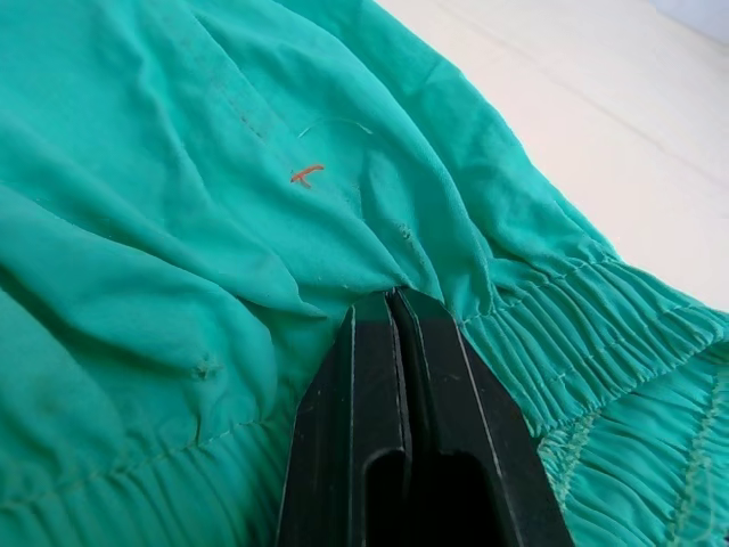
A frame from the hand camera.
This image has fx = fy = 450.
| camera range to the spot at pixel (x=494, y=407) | 6.2cm. |
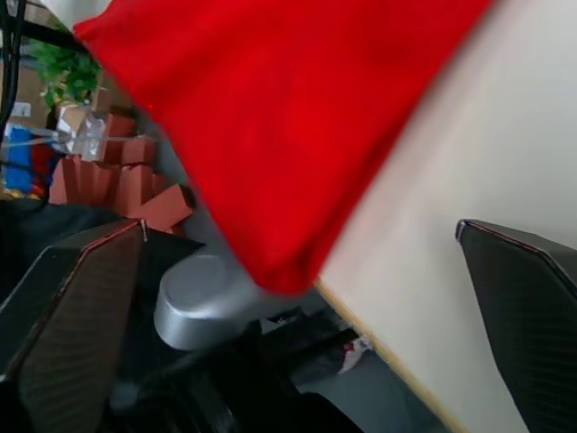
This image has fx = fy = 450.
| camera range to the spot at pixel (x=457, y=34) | 10.8cm. |
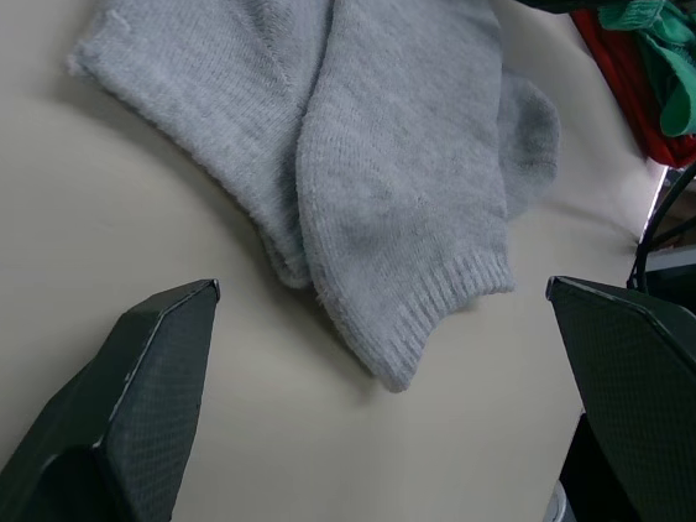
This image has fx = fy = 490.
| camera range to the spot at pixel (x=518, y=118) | 20.7cm. |
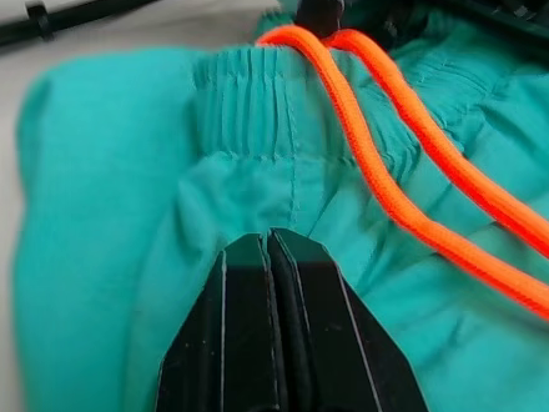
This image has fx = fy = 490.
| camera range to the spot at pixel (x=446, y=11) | 15.4cm. |
